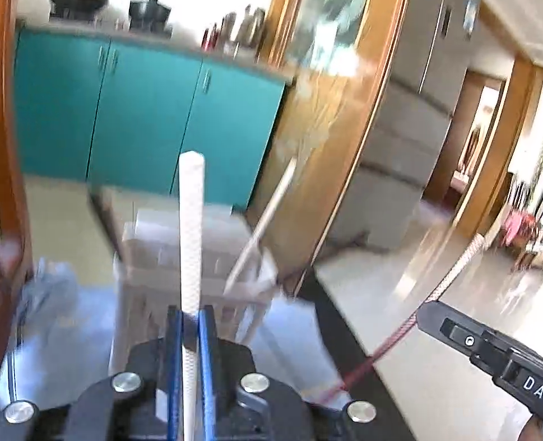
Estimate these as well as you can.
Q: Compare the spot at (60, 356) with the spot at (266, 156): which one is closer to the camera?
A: spot at (60, 356)
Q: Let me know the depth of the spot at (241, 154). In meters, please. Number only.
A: 1.69
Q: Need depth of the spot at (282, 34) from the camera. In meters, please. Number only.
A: 1.78
